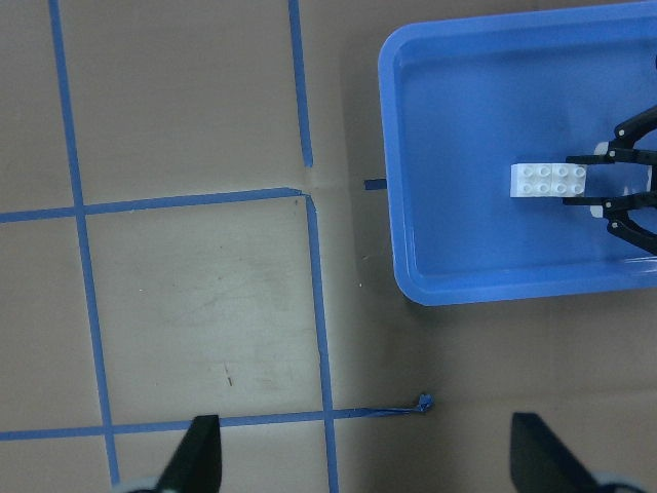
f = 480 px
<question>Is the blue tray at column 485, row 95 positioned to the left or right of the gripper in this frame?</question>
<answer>Going by the photo, right.</answer>
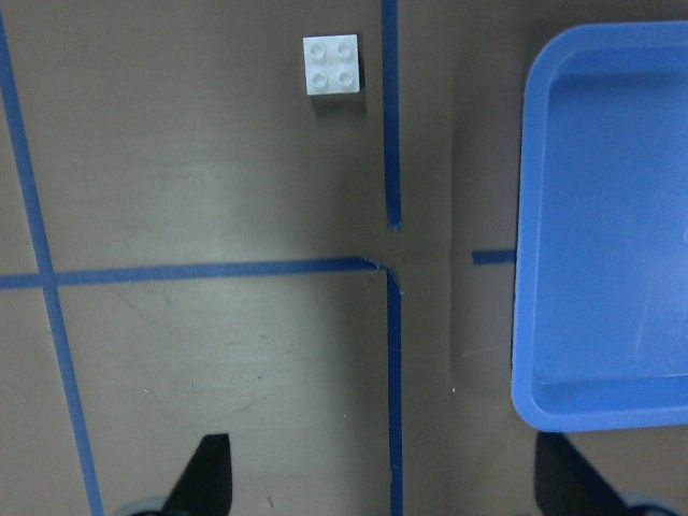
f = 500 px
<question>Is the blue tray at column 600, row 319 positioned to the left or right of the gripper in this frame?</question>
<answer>Going by the photo, right.</answer>
